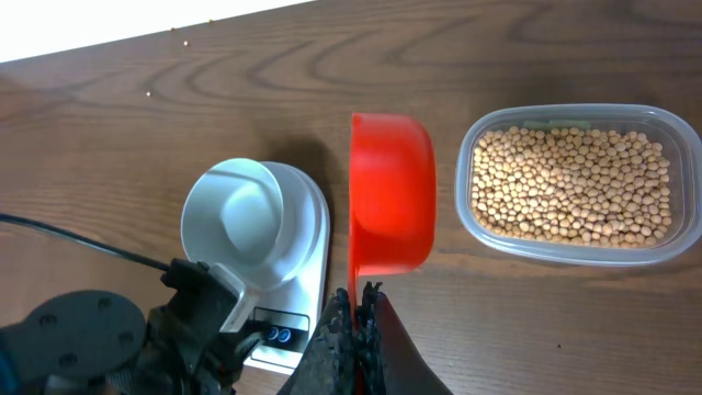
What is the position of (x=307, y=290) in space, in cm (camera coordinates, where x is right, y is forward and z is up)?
(-4.1, 36.6, -9.7)

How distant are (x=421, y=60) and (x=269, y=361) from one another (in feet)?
1.210

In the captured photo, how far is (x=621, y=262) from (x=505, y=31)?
0.263m

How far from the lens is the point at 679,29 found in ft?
1.073

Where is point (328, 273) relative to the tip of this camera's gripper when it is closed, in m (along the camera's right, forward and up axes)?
(-0.020, 0.290, -0.050)

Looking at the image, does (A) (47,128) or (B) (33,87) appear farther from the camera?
(B) (33,87)

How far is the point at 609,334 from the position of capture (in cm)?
29.1

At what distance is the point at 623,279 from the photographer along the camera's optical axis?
297 millimetres

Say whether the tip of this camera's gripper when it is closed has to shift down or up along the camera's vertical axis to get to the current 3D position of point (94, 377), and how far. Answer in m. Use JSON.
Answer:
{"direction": "down", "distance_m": 0.058}

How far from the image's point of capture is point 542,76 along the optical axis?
358 millimetres

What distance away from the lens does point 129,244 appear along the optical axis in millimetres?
494

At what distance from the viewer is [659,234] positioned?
251 millimetres

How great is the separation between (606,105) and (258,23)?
0.443 meters

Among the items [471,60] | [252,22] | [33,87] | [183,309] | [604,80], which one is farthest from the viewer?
[33,87]

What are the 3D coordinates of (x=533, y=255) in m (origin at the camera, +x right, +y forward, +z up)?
(0.139, 0.265, -0.045)

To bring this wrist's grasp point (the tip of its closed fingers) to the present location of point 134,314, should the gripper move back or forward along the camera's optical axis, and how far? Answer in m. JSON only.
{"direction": "forward", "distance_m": 0.118}

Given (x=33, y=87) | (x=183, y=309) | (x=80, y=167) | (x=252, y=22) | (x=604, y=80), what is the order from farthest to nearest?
(x=33, y=87) > (x=80, y=167) > (x=252, y=22) > (x=604, y=80) > (x=183, y=309)

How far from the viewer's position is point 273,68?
48.0 centimetres

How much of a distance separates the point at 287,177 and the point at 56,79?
0.581 meters

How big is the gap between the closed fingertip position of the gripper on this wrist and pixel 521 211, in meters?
0.237

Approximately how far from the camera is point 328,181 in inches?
16.18

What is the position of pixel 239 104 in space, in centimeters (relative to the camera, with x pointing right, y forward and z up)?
(-14.7, 48.5, 12.4)

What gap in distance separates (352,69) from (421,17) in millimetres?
101

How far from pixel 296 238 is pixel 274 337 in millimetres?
107

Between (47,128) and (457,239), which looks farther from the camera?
(47,128)

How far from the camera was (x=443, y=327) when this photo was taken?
335 mm

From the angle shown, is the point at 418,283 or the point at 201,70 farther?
the point at 201,70
